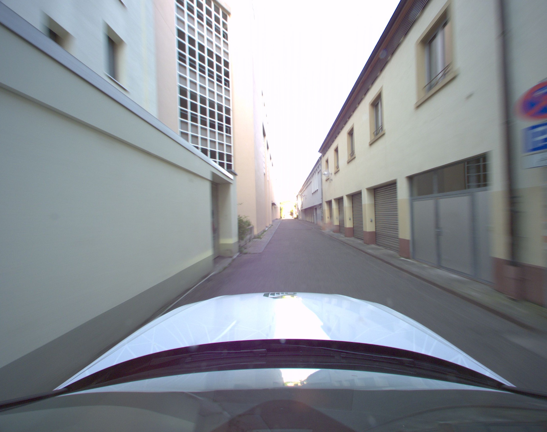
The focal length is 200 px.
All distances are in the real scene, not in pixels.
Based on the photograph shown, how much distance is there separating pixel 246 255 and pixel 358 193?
8.54 m

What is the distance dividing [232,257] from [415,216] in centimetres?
633

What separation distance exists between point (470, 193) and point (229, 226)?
692cm

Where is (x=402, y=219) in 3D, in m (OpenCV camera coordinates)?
(4.46, 0.16, 7.27)

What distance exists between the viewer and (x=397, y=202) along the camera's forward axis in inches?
298

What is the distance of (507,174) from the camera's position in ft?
12.3

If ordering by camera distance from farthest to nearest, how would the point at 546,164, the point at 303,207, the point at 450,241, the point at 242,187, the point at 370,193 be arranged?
the point at 303,207, the point at 242,187, the point at 370,193, the point at 450,241, the point at 546,164

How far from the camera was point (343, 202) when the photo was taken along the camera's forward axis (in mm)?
14359

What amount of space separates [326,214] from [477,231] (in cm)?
1603

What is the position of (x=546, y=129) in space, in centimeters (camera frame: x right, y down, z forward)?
(400, -125, 304)

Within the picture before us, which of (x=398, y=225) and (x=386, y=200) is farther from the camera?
(x=386, y=200)

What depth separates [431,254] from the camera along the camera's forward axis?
20.1 ft

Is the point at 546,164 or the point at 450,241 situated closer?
the point at 546,164

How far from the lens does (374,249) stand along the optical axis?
9003 millimetres

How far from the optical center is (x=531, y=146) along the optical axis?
3.18 m

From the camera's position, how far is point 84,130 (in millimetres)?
2050

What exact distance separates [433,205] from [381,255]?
258 cm

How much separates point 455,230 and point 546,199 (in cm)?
210

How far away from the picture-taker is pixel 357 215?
13017mm

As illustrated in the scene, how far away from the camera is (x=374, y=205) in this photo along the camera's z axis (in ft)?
34.5

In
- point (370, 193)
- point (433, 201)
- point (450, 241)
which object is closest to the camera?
point (450, 241)

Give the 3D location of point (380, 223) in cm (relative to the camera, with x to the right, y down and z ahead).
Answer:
(502, 43, 995)

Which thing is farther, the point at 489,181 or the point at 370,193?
the point at 370,193
